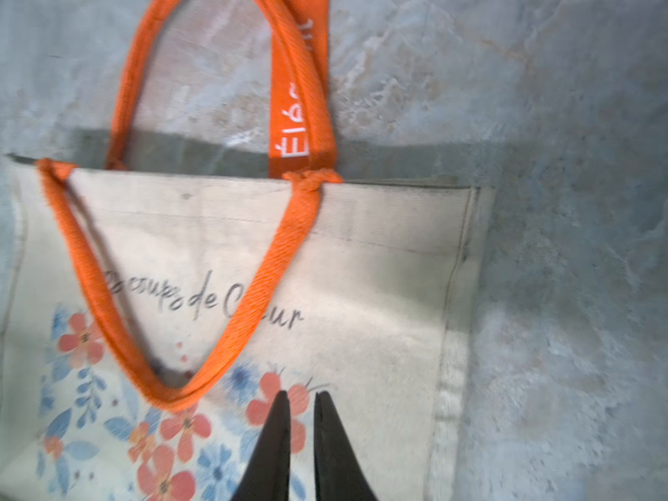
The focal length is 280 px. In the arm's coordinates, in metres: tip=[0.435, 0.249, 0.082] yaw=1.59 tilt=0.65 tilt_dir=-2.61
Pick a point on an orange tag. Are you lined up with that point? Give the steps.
Orange tag: pixel (289, 148)
Going straight down, the gripper lands at: (297, 409)
Gap right in the picture ≈ -0.033 m
Gap up in the picture ≈ 0.118 m
Picture right, in the arm's axes = (cos(yaw), sin(yaw)) = (cos(1.59), sin(1.59)) = (-0.019, 1.000)
Picture up, in the arm's axes = (-sin(yaw), cos(yaw)) = (-1.000, -0.019)
Move = gap right * picture right + gap up * picture up = -0.033 * (-0.019, 1.000) + 0.118 * (-1.000, -0.019) = (-0.117, -0.035) m
New position = tip + move = (0.435, 0.249) + (-0.117, -0.035) = (0.318, 0.214) m
Length of the move = sqrt((-0.117)^2 + (-0.035)^2) = 0.122 m
Lined up (within 0.02 m)? 0.122 >= 0.02, so no
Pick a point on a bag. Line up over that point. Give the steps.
Bag: pixel (127, 420)
Going straight down, the gripper lands at: (297, 409)
Gap right in the picture ≈ -0.162 m
Gap up in the picture ≈ -0.061 m
Picture right, in the arm's axes = (cos(yaw), sin(yaw)) = (cos(1.59), sin(1.59)) = (-0.019, 1.000)
Picture up, in the arm's axes = (-sin(yaw), cos(yaw)) = (-1.000, -0.019)
Move = gap right * picture right + gap up * picture up = -0.162 * (-0.019, 1.000) + (-0.061) * (-1.000, -0.019) = (0.064, -0.161) m
New position = tip + move = (0.435, 0.249) + (0.064, -0.161) = (0.499, 0.088) m
Length of the move = sqrt(0.064^2 + (-0.161)^2) = 0.173 m
Lined up to begin with (within 0.02 m)? 0.173 >= 0.02, so no
